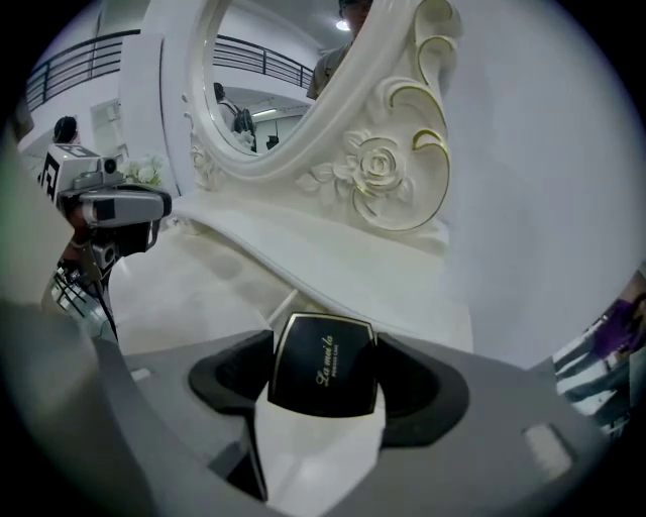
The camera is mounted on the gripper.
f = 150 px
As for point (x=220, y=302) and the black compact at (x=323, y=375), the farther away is point (x=220, y=302).
